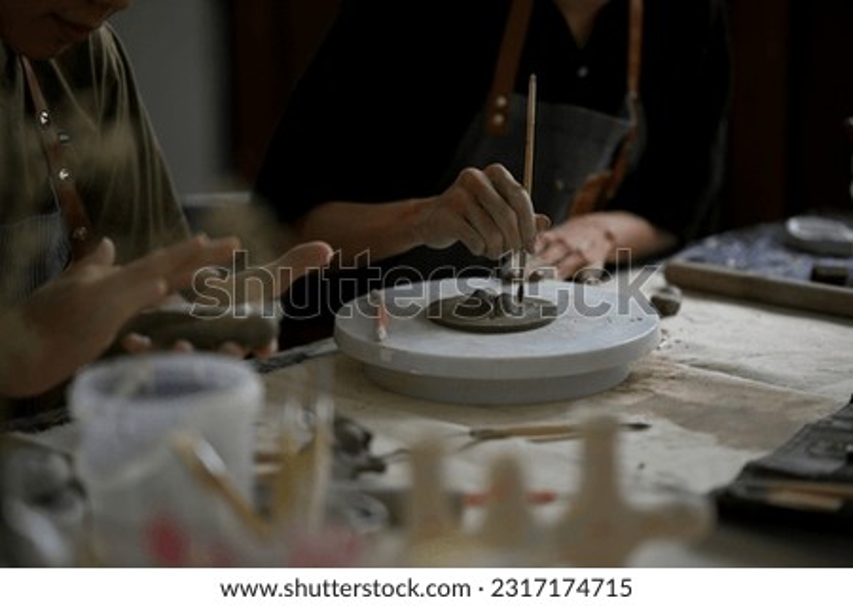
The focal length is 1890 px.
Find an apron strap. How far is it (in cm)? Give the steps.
Pixel: (59, 171)
Opposite edges: (23, 57), (86, 254)
Size in the image = sqrt((86 - 23)^2 + (254 - 57)^2) = 207 px
Real size ≈ 17.7 cm
Depth = focal length * real size / size in the image = 1890 * 17.7 / 207 = 161.6 cm
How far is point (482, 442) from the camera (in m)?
1.338
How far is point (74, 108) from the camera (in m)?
1.637
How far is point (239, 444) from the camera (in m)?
1.149
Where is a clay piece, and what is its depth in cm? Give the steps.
Pixel: (491, 313)
Opposite edges: (427, 311), (556, 313)
Size in the image = sqrt((556 - 427)^2 + (313 - 311)^2) = 129 px
Real size ≈ 10.0 cm
Depth = focal length * real size / size in the image = 1890 * 10.0 / 129 = 146.5 cm
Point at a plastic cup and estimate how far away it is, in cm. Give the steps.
Pixel: (148, 457)
Opposite edges: (139, 565), (182, 355)
Size in the image = sqrt((182 - 139)^2 + (565 - 355)^2) = 214 px
Real size ≈ 12.9 cm
Depth = focal length * real size / size in the image = 1890 * 12.9 / 214 = 113.9 cm
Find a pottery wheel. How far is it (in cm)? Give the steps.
Pixel: (499, 358)
Opposite edges: (340, 347), (654, 343)
Size in the image = sqrt((654 - 340)^2 + (347 - 343)^2) = 314 px
Real size ≈ 23.5 cm
Depth = focal length * real size / size in the image = 1890 * 23.5 / 314 = 141.4 cm
